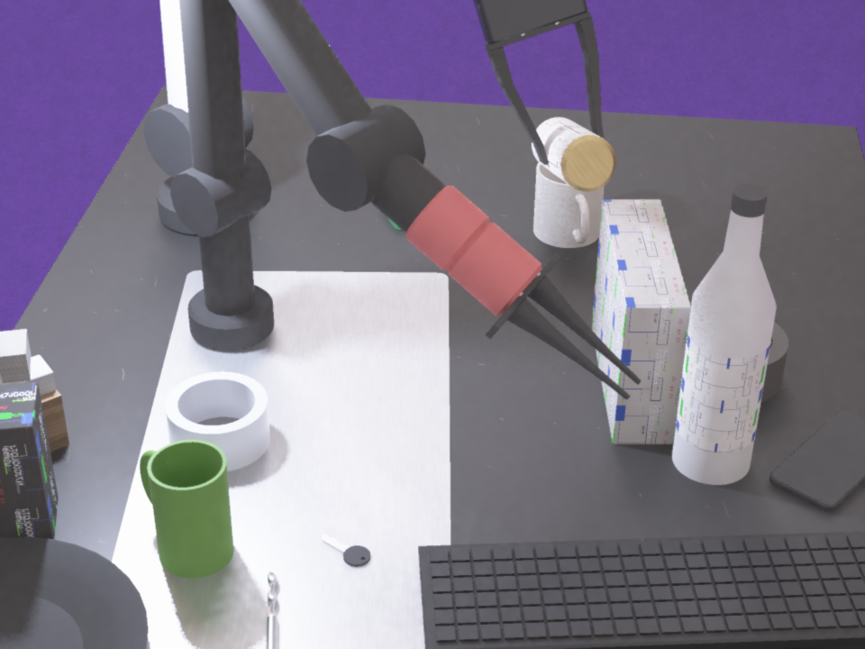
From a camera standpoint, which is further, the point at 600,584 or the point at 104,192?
the point at 104,192

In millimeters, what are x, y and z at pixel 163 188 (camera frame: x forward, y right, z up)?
(1837, -331, 167)

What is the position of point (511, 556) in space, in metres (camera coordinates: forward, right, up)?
(1.327, 0.070, -0.207)

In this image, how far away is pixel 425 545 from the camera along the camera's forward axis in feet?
4.40

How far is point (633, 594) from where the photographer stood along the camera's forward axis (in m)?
1.29

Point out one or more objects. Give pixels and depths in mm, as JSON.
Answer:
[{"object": "block", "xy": [14, 356], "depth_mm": 1408}, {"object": "box", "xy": [641, 320], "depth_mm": 1403}]

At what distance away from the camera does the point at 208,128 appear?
4.855 feet

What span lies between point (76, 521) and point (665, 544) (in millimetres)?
543

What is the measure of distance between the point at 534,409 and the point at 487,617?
317 mm

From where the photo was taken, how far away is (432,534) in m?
1.38

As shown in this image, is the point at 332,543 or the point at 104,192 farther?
the point at 104,192

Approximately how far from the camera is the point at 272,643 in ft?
4.10

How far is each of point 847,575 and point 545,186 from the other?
63.9 centimetres

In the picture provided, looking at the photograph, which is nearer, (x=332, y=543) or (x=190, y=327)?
(x=332, y=543)

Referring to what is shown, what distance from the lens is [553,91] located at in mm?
3859

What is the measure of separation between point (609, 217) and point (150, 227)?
605 mm

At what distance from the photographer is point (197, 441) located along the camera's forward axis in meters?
1.32

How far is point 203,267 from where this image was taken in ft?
5.22
